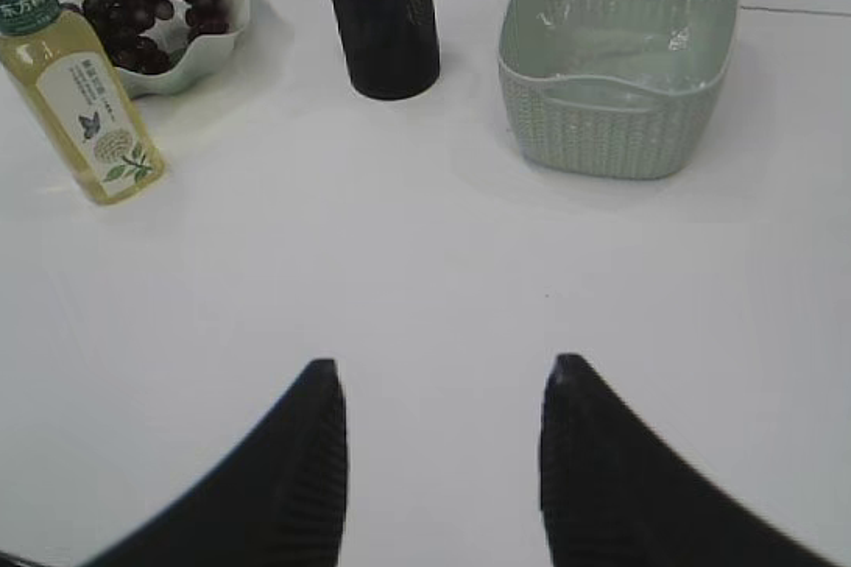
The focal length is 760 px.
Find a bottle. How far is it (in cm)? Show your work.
Location: (50, 52)
Edge pixels: (16, 84), (95, 34)
Size in the image = √((95 - 16)² + (84 - 34)²) = 93 px
Real size ≈ 5.8 cm
Distance = focal length × real size / size in the image = 760 × 5.8 / 93 = 47.4 cm
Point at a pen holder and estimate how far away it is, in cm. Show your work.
Location: (387, 25)
Edge pixels: (342, 37), (435, 25)
Size in the image = √((435 - 342)² + (37 - 25)²) = 94 px
Real size ≈ 7.4 cm
Distance = focal length × real size / size in the image = 760 × 7.4 / 94 = 59.8 cm
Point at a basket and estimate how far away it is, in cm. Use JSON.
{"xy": [619, 28], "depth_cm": 65.0}
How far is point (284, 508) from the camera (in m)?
0.078
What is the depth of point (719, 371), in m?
0.441
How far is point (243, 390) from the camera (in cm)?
46.4
